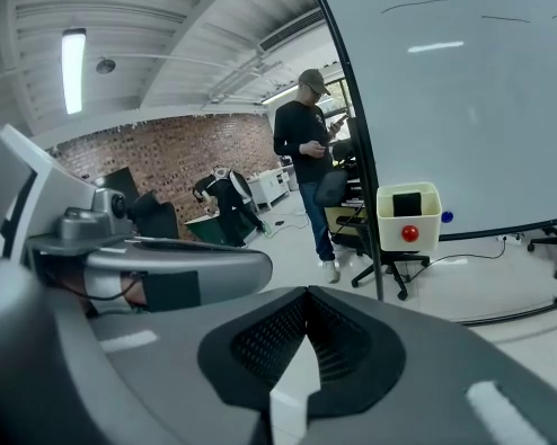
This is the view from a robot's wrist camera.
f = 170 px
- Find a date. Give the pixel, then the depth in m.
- I'd need a view that shows the date, and this one doesn't.
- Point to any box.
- x=388, y=231
